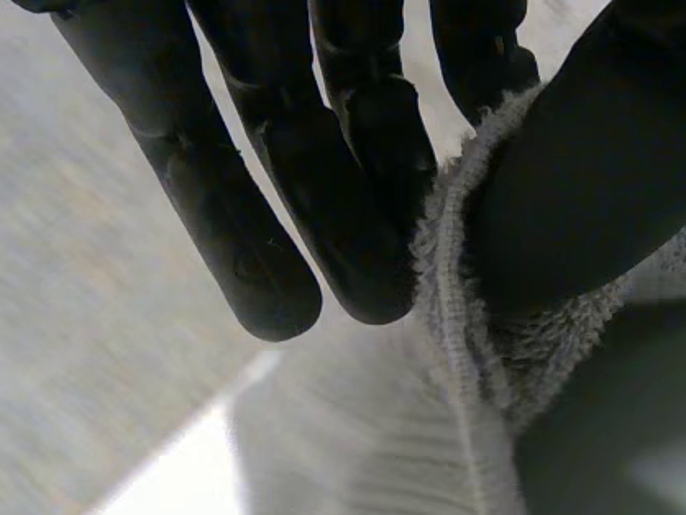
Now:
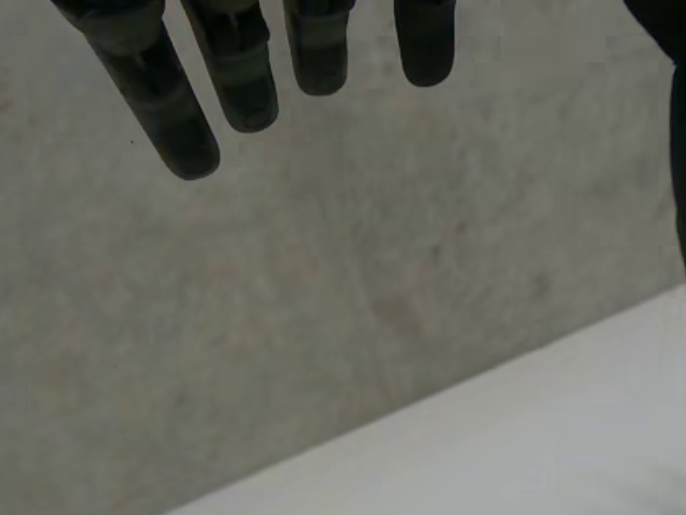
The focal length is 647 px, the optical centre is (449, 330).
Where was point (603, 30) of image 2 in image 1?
out of view
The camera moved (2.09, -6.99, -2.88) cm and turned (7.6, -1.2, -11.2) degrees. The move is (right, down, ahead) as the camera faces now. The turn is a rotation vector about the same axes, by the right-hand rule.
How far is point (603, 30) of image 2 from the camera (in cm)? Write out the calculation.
In image 1: out of view, so can't triangulate
Depth ≈ 72.1 cm
